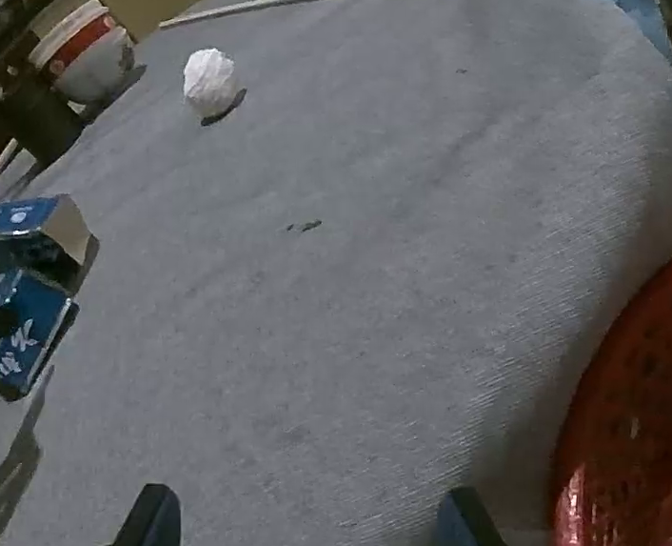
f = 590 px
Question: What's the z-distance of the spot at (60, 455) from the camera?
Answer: approx. 27 cm

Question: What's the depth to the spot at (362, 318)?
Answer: approx. 22 cm

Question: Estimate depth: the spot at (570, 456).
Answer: approx. 19 cm

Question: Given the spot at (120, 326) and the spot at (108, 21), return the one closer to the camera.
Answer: the spot at (120, 326)

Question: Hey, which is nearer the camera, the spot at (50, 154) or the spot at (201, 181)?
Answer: the spot at (201, 181)

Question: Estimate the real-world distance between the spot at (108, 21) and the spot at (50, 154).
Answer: approx. 17 cm

